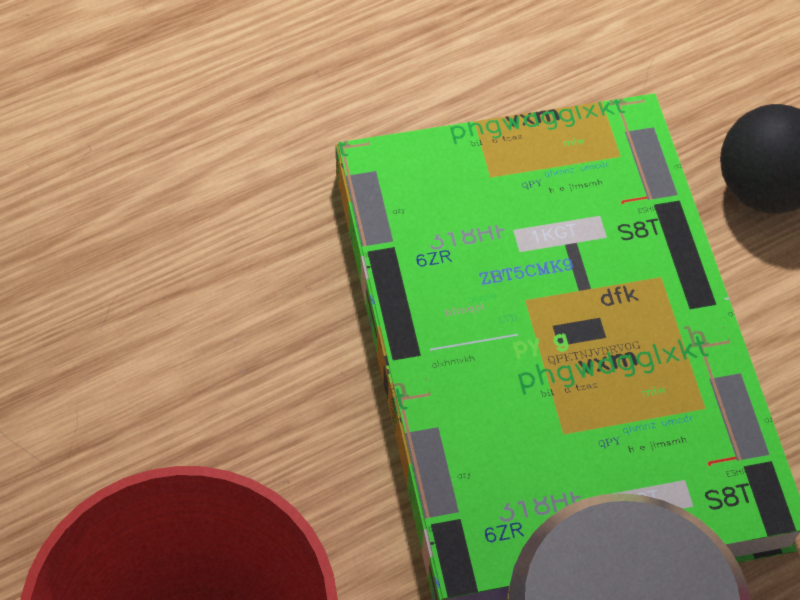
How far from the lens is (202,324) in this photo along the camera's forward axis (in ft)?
2.010

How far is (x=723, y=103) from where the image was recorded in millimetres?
671

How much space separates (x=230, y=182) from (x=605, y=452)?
190 mm

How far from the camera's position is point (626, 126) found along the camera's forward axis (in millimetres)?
637

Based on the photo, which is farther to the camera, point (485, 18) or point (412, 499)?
point (485, 18)

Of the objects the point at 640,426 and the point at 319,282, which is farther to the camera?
the point at 319,282

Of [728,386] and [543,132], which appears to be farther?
[543,132]

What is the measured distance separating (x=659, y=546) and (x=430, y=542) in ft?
0.403

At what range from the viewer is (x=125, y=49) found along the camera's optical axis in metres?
0.679

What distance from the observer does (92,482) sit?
1.899 ft

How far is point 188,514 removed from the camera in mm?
499

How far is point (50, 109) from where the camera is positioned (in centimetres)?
66.2

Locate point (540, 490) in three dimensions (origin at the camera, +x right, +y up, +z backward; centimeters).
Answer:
(4.8, -6.6, -55.7)

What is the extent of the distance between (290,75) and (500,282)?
14.2cm

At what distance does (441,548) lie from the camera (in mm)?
545

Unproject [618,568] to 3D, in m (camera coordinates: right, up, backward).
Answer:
(0.059, -0.073, -0.437)

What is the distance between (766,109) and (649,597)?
0.834ft
